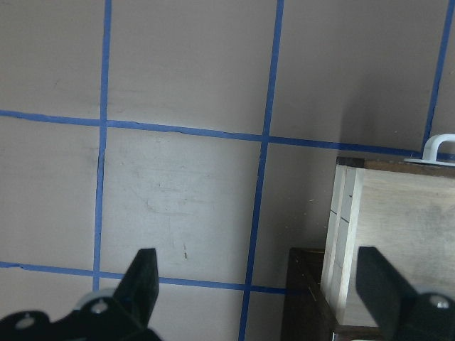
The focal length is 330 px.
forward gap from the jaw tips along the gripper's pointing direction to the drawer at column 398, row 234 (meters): 0.218
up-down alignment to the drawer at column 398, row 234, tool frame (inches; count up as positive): -3.3
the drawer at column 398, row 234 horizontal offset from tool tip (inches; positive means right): 6.9
